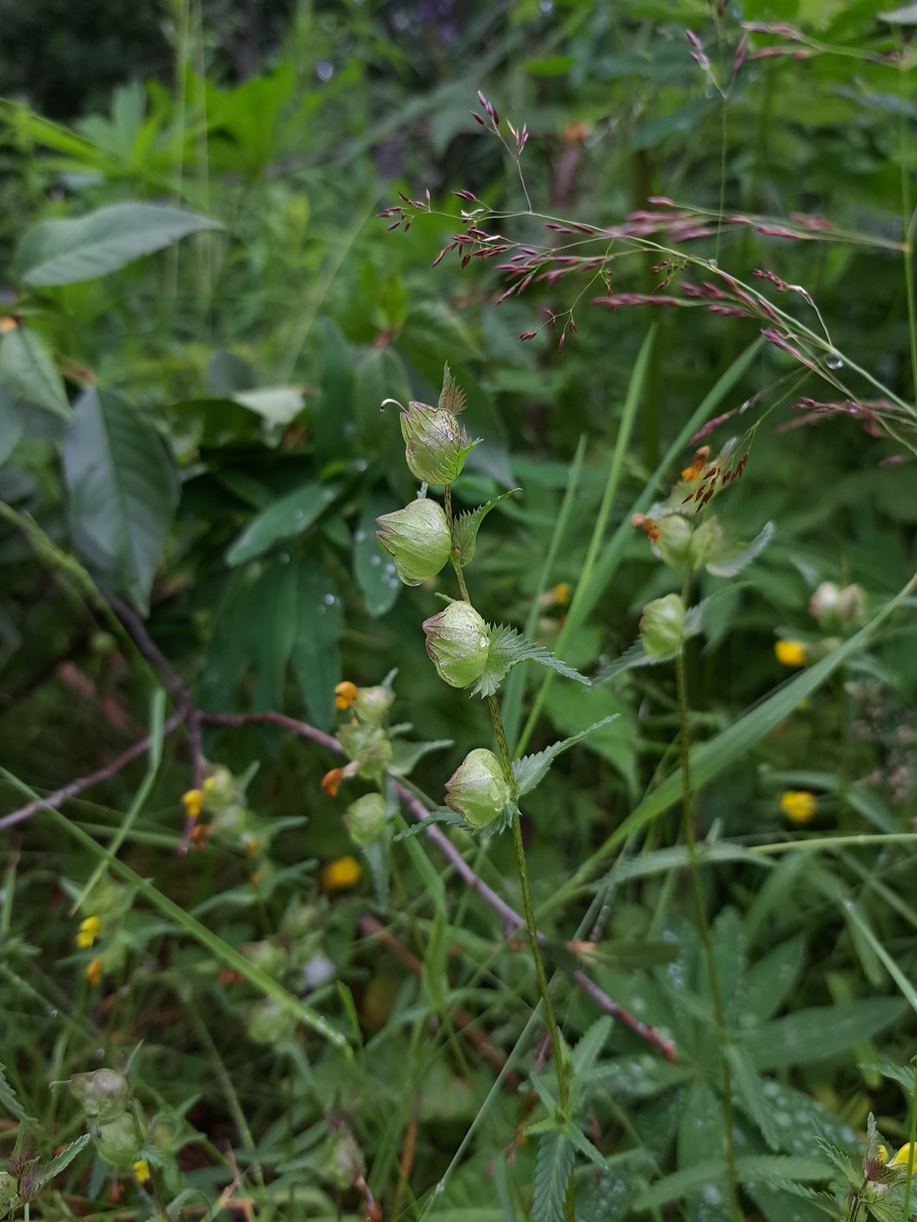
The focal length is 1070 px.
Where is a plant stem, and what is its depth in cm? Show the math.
Position in the image: (521, 861)
Edges: (448, 484), (565, 1109)
Span in pixels = sqrt((565 - 448)^2 + (1109 - 484)^2) = 636 px
True span ≈ 10.5 cm
Depth = focal length * true span / span in pixels = 1070 * 10.5 / 636 = 17.7 cm
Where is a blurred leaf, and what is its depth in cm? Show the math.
Position in the image: (118, 491)
Edges: (103, 388), (140, 608)
Span in pixels = sqrt((140 - 103)^2 + (608 - 388)^2) = 223 px
True span ≈ 6.3 cm
Depth = focal length * true span / span in pixels = 1070 * 6.3 / 223 = 30.2 cm
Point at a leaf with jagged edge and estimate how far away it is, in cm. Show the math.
Position in the image: (513, 655)
Edges: (486, 660), (584, 676)
Span in pixels = sqrt((584 - 486)^2 + (676 - 660)^2) = 99 px
True span ≈ 1.5 cm
Depth = focal length * true span / span in pixels = 1070 * 1.5 / 99 = 16.2 cm
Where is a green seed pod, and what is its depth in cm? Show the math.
Position in the image: (479, 788)
Edges: (476, 827), (480, 747)
Span in pixels = sqrt((480 - 476)^2 + (827 - 747)^2) = 80 px
True span ≈ 1.2 cm
Depth = focal length * true span / span in pixels = 1070 * 1.2 / 80 = 16.1 cm
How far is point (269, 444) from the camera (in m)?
0.331
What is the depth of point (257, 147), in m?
0.418
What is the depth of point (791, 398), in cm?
38.5
